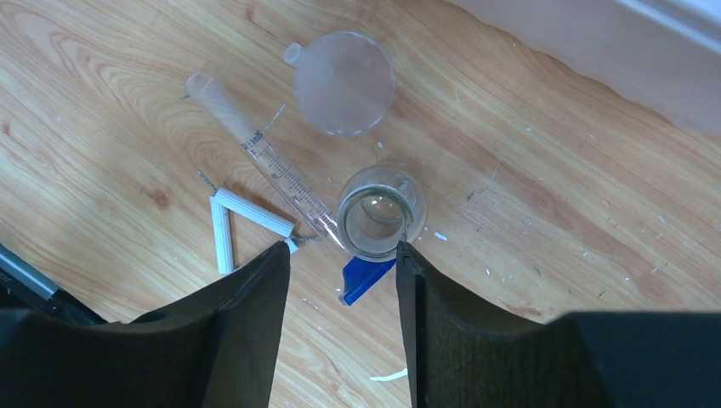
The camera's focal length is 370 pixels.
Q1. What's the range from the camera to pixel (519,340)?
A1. About 0.043 m.

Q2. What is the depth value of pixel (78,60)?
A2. 0.252 m from the camera.

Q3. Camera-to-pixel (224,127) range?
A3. It's about 0.244 m away.

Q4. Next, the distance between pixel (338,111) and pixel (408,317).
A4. Just about 0.154 m.

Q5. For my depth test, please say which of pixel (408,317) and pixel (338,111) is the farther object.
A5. Pixel (338,111), by depth.

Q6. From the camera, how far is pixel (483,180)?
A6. Looks like 0.225 m.

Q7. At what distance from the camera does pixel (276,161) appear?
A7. Somewhere near 0.243 m.

